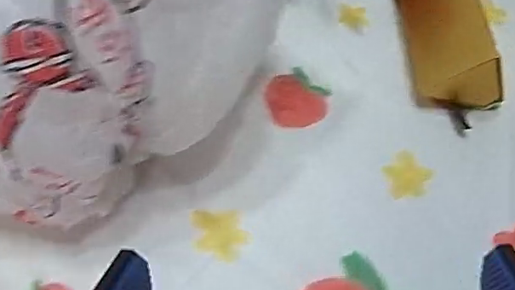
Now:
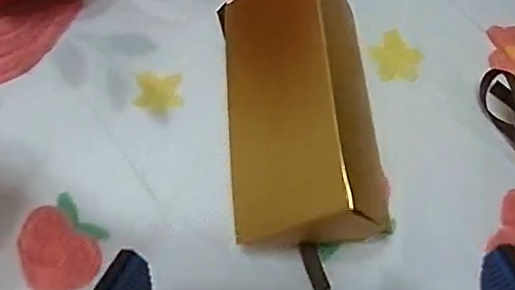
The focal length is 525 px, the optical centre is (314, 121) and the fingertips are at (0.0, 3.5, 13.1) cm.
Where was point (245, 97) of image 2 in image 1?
[418, 19]
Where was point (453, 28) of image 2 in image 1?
out of view
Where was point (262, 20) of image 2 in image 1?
out of view
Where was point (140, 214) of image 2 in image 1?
[350, 83]
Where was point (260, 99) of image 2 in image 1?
[430, 16]
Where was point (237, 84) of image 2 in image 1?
[411, 13]
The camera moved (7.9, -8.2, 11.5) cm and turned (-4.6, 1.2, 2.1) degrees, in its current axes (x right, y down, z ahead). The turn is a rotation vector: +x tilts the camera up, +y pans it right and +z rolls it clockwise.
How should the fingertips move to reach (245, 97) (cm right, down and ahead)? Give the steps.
Match in image 1: (418, 19)
Lens distortion: small
Corrected for the turn = (418, 19) rotated by (4.6, -1.2, -2.1) degrees = (404, -29)
Parallax in x = 404 - 245 = 159 px
Pixels from centre = 404 - 314 = 90 px
Depth = (focal length · move right - pixels from centre · move ahead) / parallax = (525 · 7.9 - 90 · 11.5) / 159 = (4147.5 - 1035) / 159 = 3112.5 / 159 = 19.6 cm
Right of the camera = (x - centre x) · depth / focal length = (245 - 314) · 19.6 / 525 = -2.6 cm
Down from the camera = (y - centre y) · depth / focal length = (97 - 121) · 19.6 / 525 = -0.9 cm
From the fingertips = (right, down, depth) - fingertips = (-2.6, -0.9, 19.6) - (0.0, 3.5, 13.1) = (-2.6, -4.4, 6.5) cm
Between the fingers? no
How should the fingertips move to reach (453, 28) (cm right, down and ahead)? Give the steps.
Match in image 1: out of view, so can't triangulate
Depth by eye ≈ 25.2 cm
Right of the camera ≈ 6.9 cm
Down from the camera ≈ -4.6 cm
From the fingertips = (right, down, depth) - fingertips = (6.9, -4.6, 25.2) - (0.0, 3.5, 13.1) = (6.9, -8.1, 12.1) cm
Between the fingers? no
